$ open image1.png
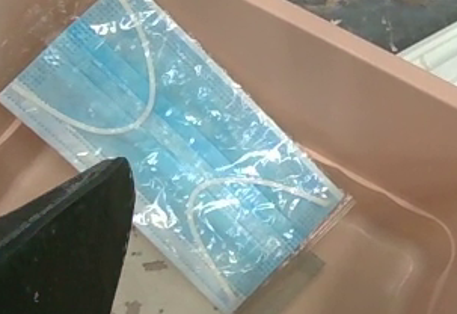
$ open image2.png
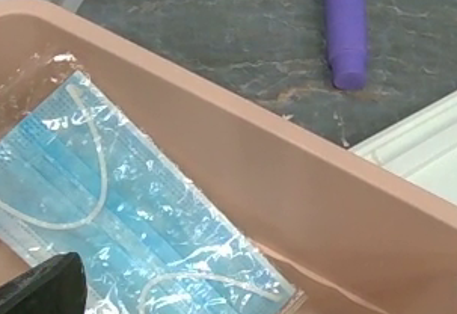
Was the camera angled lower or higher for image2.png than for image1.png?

higher

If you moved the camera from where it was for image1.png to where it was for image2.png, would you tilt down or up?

up

